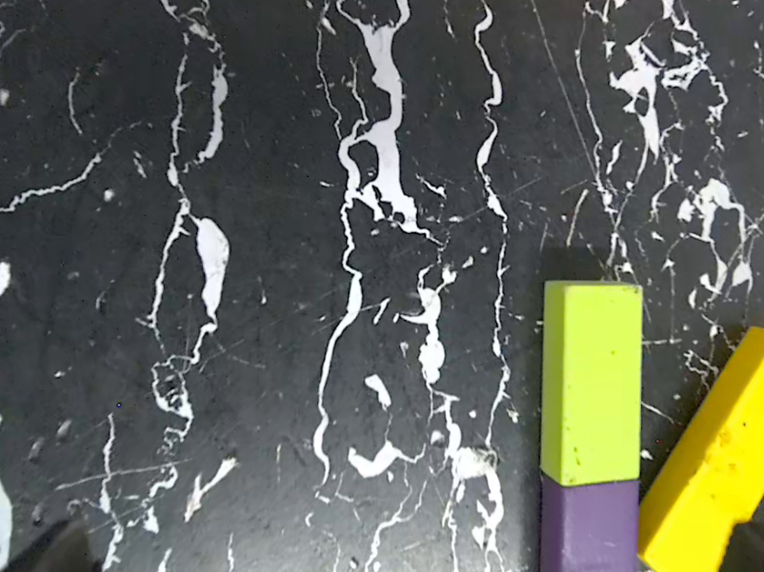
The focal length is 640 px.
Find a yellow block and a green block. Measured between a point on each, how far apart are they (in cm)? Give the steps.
Yellow block: pixel (708, 489), depth ~ 22.2 cm
Green block: pixel (593, 311), depth ~ 21.0 cm
Offset in the image plane ~ 7.4 cm
Depth offset = 22.2 - 21.0 = 1.2 cm
Distance = sqrt(offset in the image plane**2 + depth offset**2) = sqrt(7.4**2 + 1.2**2) = 7.5 cm
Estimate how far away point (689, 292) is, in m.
0.24
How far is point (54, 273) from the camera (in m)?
0.18
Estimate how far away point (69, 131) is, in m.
0.18
